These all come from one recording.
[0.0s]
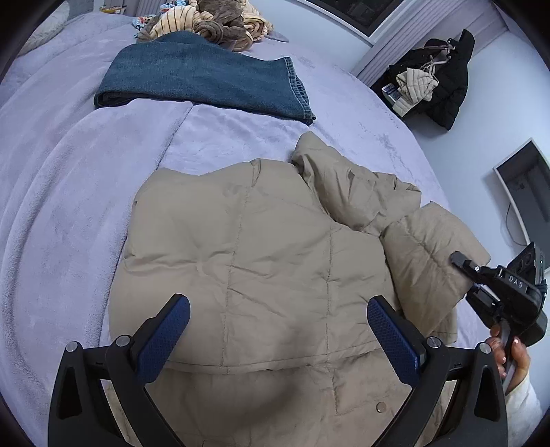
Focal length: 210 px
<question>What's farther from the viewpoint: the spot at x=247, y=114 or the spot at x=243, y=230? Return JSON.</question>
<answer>{"answer": "spot at x=247, y=114"}</answer>
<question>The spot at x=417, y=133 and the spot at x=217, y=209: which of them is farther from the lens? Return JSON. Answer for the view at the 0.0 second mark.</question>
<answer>{"answer": "spot at x=417, y=133"}</answer>
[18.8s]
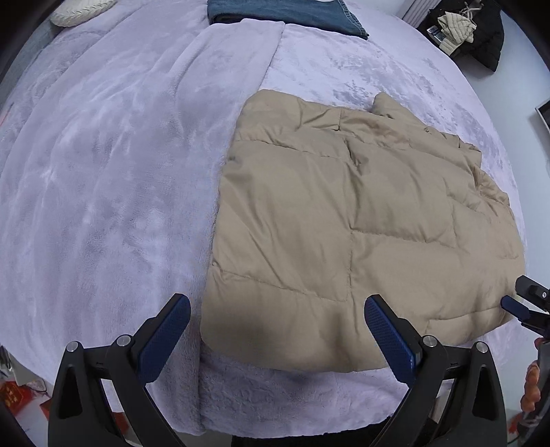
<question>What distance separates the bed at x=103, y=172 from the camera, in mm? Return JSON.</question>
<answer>{"answer_mm": 189}</answer>
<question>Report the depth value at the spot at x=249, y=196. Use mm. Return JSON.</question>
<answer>{"answer_mm": 191}</answer>
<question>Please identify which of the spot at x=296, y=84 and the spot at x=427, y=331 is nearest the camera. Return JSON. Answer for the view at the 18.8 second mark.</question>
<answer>{"answer": "spot at x=427, y=331"}</answer>
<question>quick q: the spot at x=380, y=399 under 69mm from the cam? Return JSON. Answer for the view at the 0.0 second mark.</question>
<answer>{"answer": false}</answer>
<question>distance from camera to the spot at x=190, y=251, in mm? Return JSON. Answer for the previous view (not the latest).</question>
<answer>{"answer_mm": 161}</answer>
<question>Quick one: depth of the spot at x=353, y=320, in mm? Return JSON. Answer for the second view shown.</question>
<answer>{"answer_mm": 165}</answer>
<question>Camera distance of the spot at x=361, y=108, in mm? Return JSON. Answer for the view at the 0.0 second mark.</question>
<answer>{"answer_mm": 679}</answer>
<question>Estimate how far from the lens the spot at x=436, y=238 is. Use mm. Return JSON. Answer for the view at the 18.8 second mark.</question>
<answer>{"answer_mm": 201}</answer>
